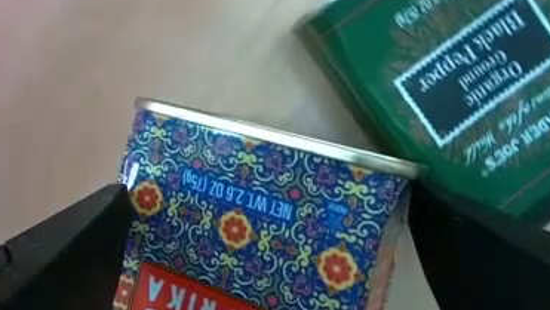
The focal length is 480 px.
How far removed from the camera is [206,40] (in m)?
0.143

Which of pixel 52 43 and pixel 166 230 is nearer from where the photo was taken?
pixel 166 230

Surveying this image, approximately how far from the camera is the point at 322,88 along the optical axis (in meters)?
0.151

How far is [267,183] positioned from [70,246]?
0.041 m

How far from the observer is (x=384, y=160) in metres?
0.096

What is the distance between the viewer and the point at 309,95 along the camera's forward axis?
5.90 inches

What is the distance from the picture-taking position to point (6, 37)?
0.134 m

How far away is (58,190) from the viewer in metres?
0.141

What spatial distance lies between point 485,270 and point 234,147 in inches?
1.98

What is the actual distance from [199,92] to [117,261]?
6.4cm

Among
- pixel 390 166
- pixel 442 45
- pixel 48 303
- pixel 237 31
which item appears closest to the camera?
pixel 48 303

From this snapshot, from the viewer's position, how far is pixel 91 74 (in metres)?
0.139

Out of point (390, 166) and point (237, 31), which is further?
point (237, 31)

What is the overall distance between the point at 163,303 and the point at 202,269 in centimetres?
1.2

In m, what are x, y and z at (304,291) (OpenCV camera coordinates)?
(0.006, 0.027, 0.099)

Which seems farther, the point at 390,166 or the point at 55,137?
the point at 55,137

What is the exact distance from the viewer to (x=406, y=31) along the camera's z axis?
123mm

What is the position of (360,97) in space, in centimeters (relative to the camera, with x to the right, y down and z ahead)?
(2.2, -1.5, 12.8)

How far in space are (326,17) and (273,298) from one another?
0.224 feet

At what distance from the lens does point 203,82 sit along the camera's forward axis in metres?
0.145

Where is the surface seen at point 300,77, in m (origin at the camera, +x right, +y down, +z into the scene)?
(0.007, -0.024, 0.149)

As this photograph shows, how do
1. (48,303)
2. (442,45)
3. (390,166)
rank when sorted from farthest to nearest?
1. (442,45)
2. (390,166)
3. (48,303)

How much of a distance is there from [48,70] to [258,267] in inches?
3.49
